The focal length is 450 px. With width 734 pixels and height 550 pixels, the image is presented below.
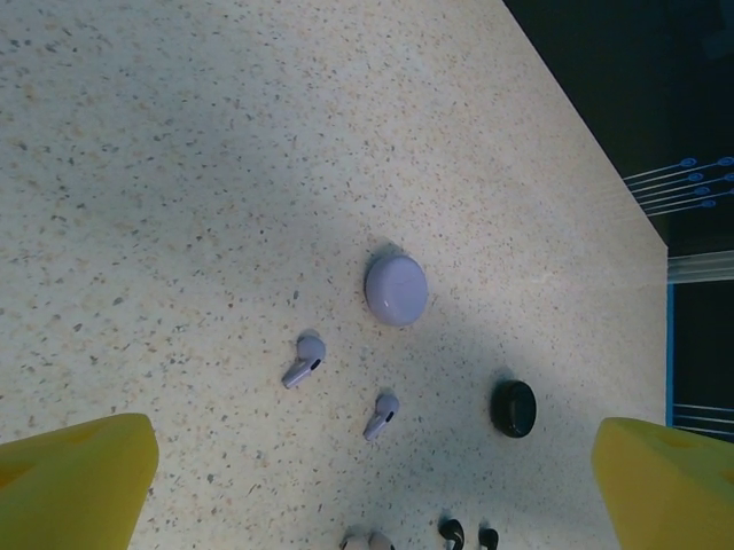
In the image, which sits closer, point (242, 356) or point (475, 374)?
point (242, 356)

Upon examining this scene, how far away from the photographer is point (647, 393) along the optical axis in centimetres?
65.6

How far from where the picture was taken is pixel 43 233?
18.3 centimetres

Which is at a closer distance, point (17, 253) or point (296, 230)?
point (17, 253)

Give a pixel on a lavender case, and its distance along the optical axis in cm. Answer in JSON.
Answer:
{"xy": [397, 288], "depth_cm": 29.4}

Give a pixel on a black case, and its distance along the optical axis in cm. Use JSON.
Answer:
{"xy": [513, 408], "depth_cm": 37.4}

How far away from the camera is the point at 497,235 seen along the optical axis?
1.382 feet

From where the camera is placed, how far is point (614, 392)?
573 mm

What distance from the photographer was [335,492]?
267 mm

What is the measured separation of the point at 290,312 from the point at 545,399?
31.2 cm

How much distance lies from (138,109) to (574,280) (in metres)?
0.482

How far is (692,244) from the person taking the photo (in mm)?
789

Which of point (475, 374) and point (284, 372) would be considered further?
point (475, 374)

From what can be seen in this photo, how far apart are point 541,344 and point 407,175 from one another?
238 millimetres

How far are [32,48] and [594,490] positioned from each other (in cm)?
61.4

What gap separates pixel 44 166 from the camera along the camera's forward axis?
0.186 m

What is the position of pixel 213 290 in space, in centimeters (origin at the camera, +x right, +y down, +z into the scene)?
(-7.9, 0.8, 23.0)

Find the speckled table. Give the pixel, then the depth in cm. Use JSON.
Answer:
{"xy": [172, 138], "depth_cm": 22.4}

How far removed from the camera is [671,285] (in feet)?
2.770

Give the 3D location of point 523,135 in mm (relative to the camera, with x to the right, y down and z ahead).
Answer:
(169, -149, 479)
